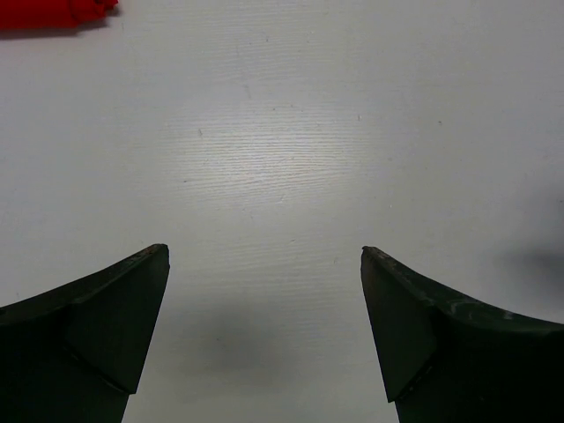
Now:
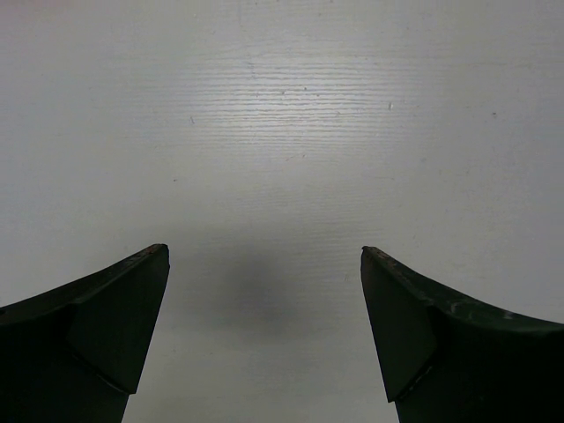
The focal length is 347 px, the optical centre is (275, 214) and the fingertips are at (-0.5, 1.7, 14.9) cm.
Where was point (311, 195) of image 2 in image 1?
[301, 190]
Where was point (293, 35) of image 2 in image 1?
[280, 66]
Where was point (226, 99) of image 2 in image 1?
[229, 114]
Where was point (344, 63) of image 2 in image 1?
[321, 86]
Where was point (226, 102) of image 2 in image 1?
[229, 117]
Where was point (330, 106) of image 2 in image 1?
[311, 118]
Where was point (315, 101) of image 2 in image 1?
[299, 115]
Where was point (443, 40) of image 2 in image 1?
[395, 68]
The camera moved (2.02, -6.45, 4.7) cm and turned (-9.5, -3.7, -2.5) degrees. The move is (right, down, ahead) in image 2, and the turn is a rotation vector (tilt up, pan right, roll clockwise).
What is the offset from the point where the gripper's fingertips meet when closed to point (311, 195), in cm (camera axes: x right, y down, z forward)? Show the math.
Same point in image 1: (301, 190)
Lens distortion: small
Without the rotation = (301, 190) rotated by (9.5, 3.7, 2.5) degrees = (327, 132)
Shift in y = 132 − 195 = -63 px
Pixels from centre = 132 − 214 = -82 px
Depth = (focal length × move down − pixels from centre × move ahead) / shift = (347 × (-6.45) − (-82) × 4.7) / (-63) = (-2238.15 − (-385.4)) / (-63) = -1852.75 / (-63) = 29.4 cm
Right of the camera = (x − centre x) × depth / focal length = (311 − 275) × 29.4 / 347 = 3.1 cm
Down from the camera = (y − centre y) × depth / focal length = (195 − 214) × 29.4 / 347 = -1.6 cm
Offset = (right, down, depth) − fingertips = (3.1, -1.6, 29.4) − (-0.5, 1.7, 14.9) = (3.6, -3.3, 14.5) cm
Is that point where the fingertips would close? no
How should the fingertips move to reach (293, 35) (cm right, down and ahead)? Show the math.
Same point in image 1: (280, 66)
Lens distortion: small
Without the rotation = (280, 66) rotated by (9.5, 3.7, 2.5) degrees = (312, -8)
Shift in y = -8 − 35 = -43 px
Pixels from centre = -8 − 214 = -222 px
Depth = (focal length × move down − pixels from centre × move ahead) / shift = (347 × (-6.45) − (-222) × 4.7) / (-43) = (-2238.15 − (-1043.4)) / (-43) = -1194.75 / (-43) = 27.8 cm
Right of the camera = (x − centre x) × depth / focal length = (293 − 275) × 27.8 / 347 = 1.4 cm
Down from the camera = (y − centre y) × depth / focal length = (35 − 214) × 27.8 / 347 = -14.3 cm
Offset = (right, down, depth) − fingertips = (1.4, -14.3, 27.8) − (-0.5, 1.7, 14.9) = (1.9, -16.0, 12.9) cm
Is that point where the fingertips would close? no
